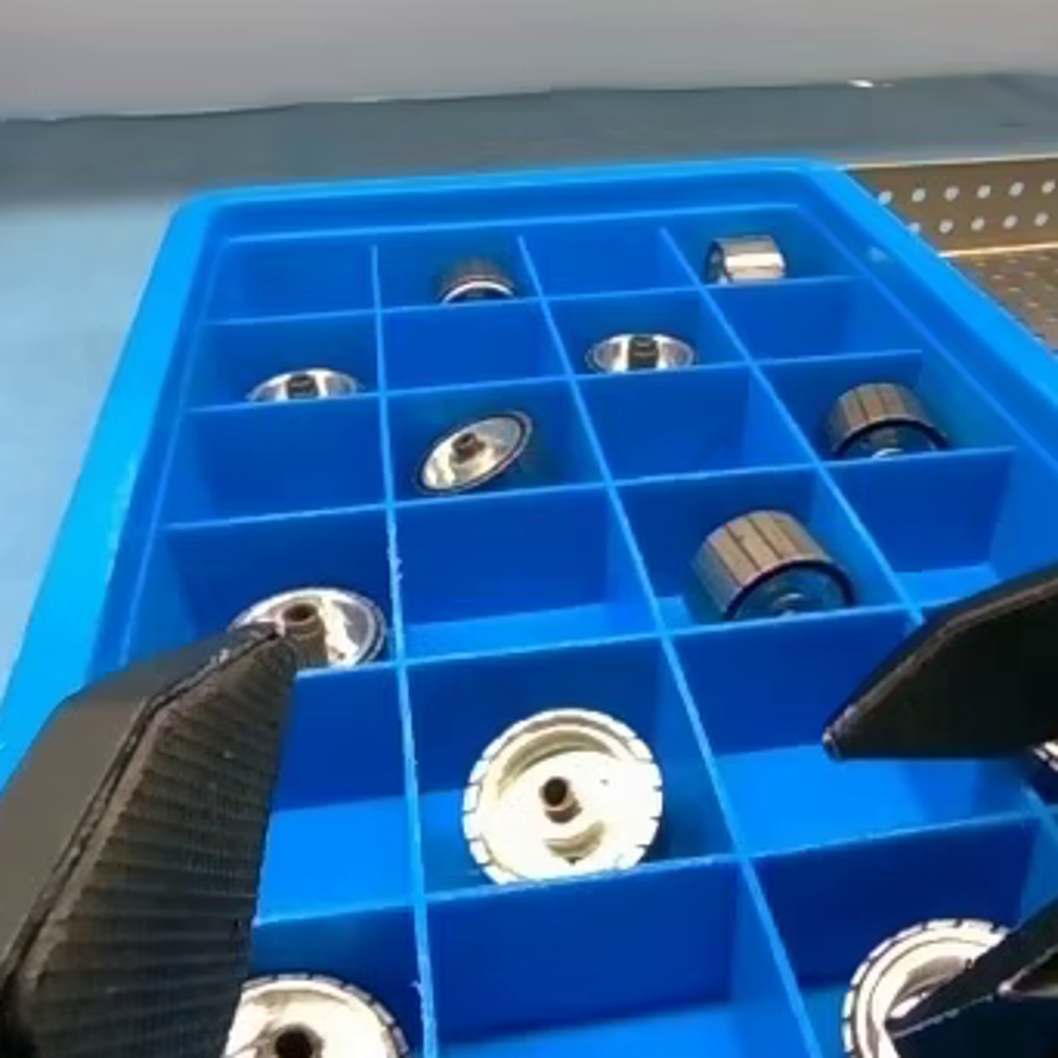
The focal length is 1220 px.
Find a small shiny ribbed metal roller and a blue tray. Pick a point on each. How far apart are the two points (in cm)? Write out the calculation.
Small shiny ribbed metal roller: at (756, 567), depth ≈ 26.6 cm
Blue tray: at (620, 1031), depth ≈ 20.3 cm
Difference across the image ≈ 8.0 cm
Depth difference = 26.6 - 20.3 = 6.3 cm
Distance = sqrt(difference across the image^2 + depth difference^2) = sqrt(8.0^2 + 6.3^2) = 10.2 cm
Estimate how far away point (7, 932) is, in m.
0.062
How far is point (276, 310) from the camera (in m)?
0.403
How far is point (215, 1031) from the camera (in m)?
0.082
